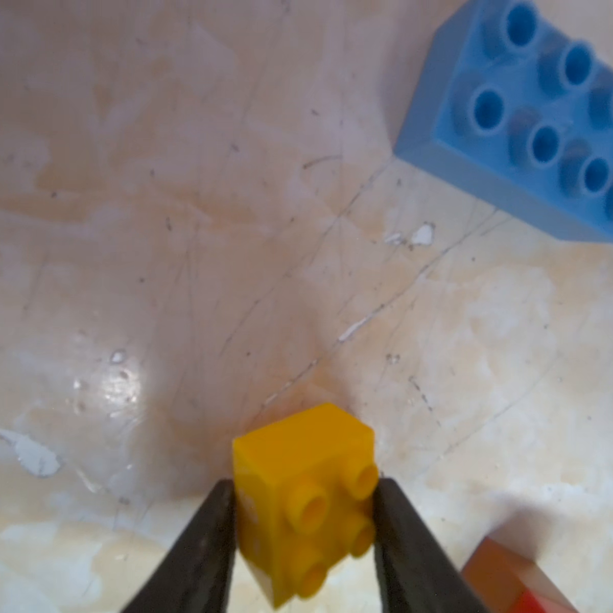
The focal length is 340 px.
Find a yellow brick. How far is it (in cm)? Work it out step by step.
Pixel: (306, 475)
Endpoints: (237, 513), (370, 498)
Span in the image = sqrt((370 - 237)^2 + (513 - 498)^2) = 134 px
Real span ≈ 3.5 cm
Depth = focal length * real span / span in the image = 340 * 3.5 / 134 = 8.9 cm
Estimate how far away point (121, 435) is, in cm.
9.3
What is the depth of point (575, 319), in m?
0.117
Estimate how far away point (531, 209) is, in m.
0.093
